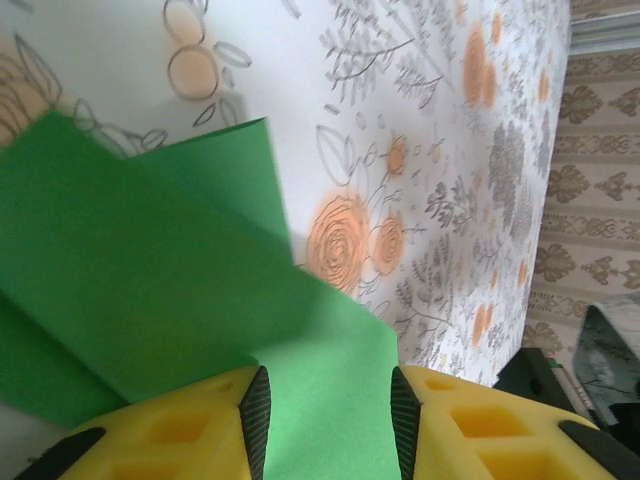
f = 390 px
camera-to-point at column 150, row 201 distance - 0.077 metres.
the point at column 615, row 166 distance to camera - 0.636 metres.
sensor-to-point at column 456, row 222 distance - 0.254 metres.
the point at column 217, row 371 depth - 0.090 metres.
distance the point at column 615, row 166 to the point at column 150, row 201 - 0.769 metres.
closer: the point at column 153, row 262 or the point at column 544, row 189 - The point at column 153, row 262.
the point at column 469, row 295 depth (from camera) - 0.309 metres.
